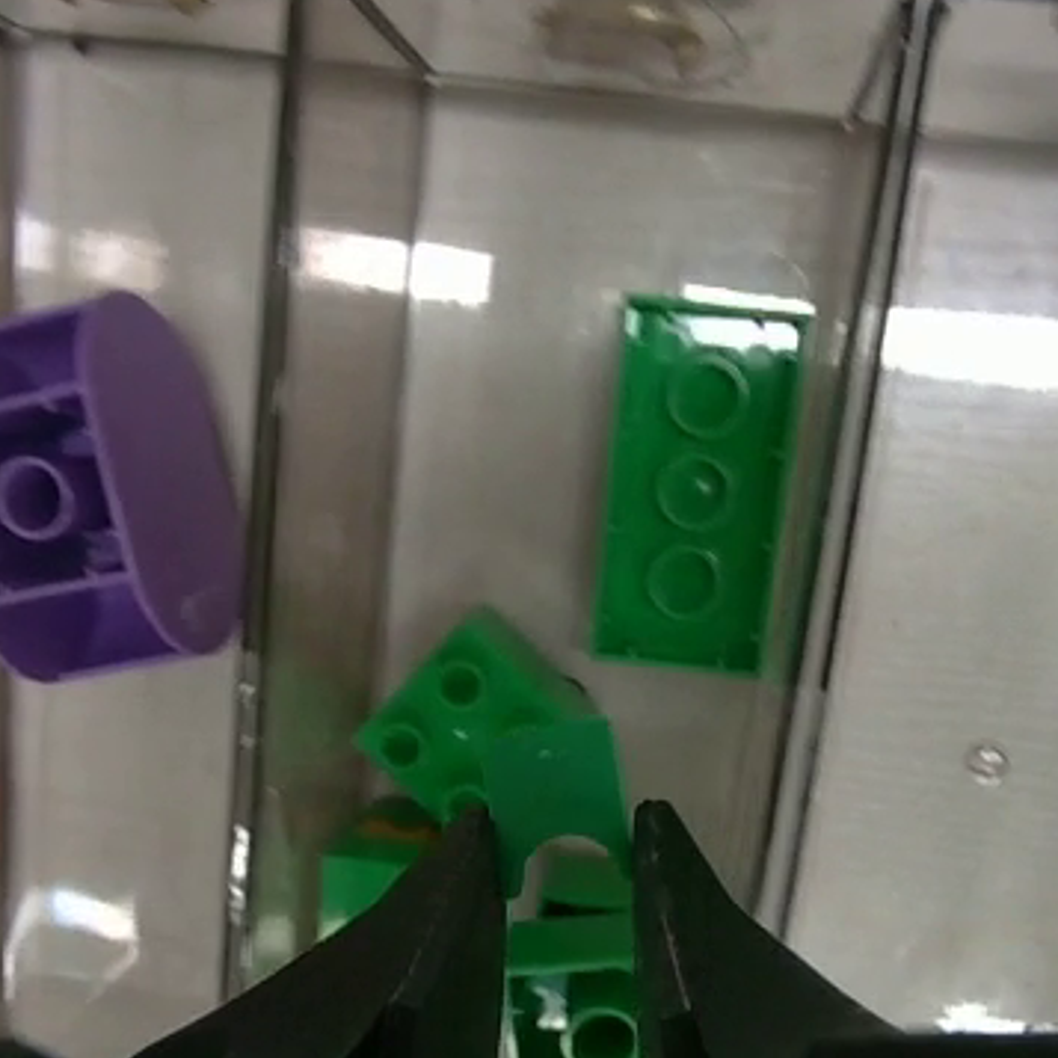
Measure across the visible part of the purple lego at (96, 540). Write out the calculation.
True size ≈ 6.1 cm
Edges: (40, 313), (127, 664)
Size in pixels = √((127 − 40)² + (664 − 313)²) = 362 px
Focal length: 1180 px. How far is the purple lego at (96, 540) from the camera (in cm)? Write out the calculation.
Distance = focal length × true size / size in pixels = 1180 × 6.1 / 362 = 19.9 cm
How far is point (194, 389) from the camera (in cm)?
21.5
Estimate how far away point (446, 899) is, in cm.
10.7
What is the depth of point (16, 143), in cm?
21.8
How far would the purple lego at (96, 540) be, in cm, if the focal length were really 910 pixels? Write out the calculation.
Distance = focal length × true size / size in pixels = 910 × 6.1 / 362 = 15.3 cm
